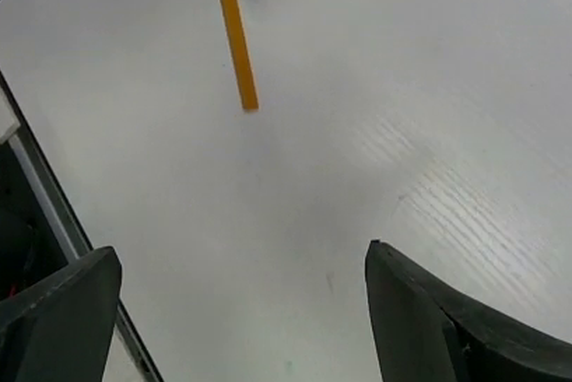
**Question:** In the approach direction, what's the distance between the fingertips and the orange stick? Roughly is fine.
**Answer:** ~0.24 meters

